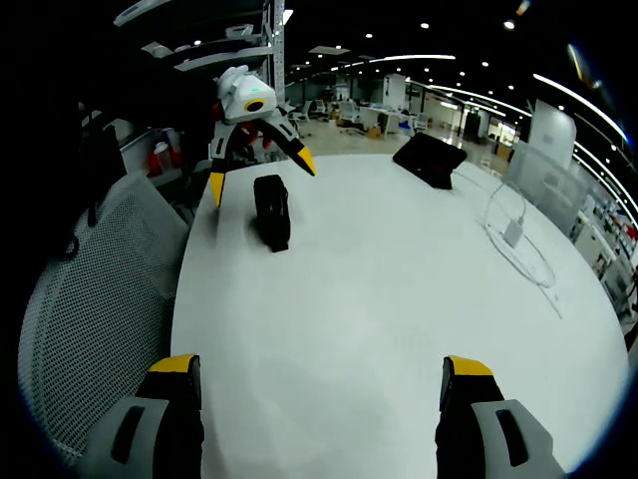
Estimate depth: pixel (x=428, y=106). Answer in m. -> Approximately 4.094 metres.
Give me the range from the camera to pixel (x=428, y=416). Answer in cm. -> Approximately 13.4 centimetres.
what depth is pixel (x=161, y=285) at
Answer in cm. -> Approximately 24.0 centimetres.
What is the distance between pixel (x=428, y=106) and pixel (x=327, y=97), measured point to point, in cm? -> Approximately 269.7 centimetres.
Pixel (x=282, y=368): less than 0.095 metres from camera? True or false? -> False.
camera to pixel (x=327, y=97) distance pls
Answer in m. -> Approximately 4.273 metres.
